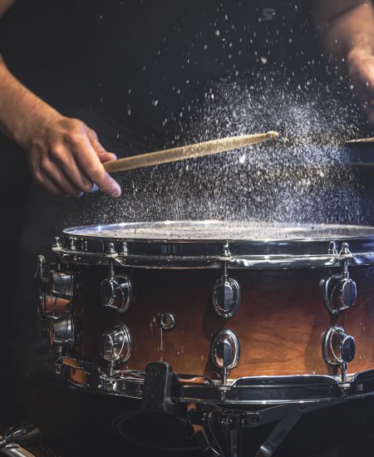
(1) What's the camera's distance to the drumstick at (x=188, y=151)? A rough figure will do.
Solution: About 47 in
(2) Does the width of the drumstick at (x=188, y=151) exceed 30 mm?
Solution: No
